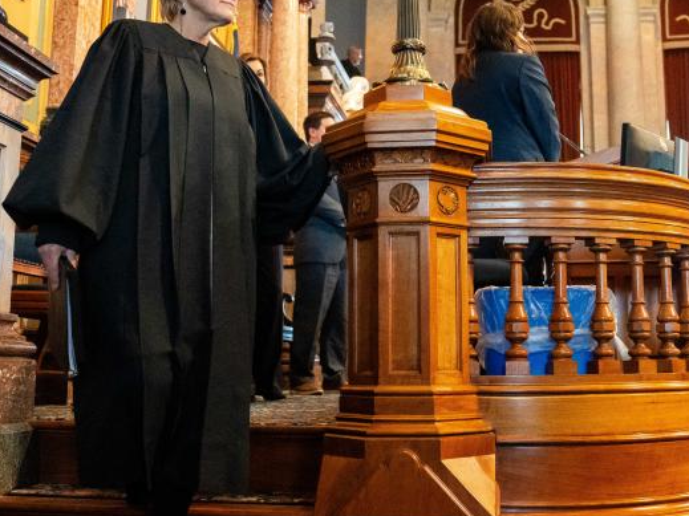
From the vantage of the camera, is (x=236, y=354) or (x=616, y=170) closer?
(x=236, y=354)

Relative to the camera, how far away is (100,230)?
1.95 m

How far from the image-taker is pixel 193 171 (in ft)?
6.59

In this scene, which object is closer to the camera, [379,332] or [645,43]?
[379,332]

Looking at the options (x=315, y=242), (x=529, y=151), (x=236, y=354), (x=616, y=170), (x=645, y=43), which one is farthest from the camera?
(x=645, y=43)

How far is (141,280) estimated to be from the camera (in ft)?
6.32

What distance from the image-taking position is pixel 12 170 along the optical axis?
2574mm

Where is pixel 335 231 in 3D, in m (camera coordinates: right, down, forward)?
(-0.04, -0.12, 4.15)

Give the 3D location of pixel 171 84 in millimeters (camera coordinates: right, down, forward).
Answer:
(-379, -385, 2034)

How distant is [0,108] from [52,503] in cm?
106

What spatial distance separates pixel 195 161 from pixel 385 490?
851 millimetres

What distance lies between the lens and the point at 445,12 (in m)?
12.9

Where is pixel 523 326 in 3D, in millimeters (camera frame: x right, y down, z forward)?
(471, 181, 2342)

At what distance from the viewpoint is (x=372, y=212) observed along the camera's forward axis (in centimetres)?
220

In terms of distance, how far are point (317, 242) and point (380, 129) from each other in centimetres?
200

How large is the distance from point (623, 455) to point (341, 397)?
0.75m

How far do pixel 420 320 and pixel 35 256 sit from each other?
8.41 feet

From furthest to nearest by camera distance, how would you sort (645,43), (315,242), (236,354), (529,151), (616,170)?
(645,43) > (315,242) > (529,151) > (616,170) > (236,354)

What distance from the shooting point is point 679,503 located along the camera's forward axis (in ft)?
7.70

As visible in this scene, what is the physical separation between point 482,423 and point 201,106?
101 centimetres

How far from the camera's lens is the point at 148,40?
2.08m

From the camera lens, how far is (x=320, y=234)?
13.6 feet

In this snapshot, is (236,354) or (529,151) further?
(529,151)
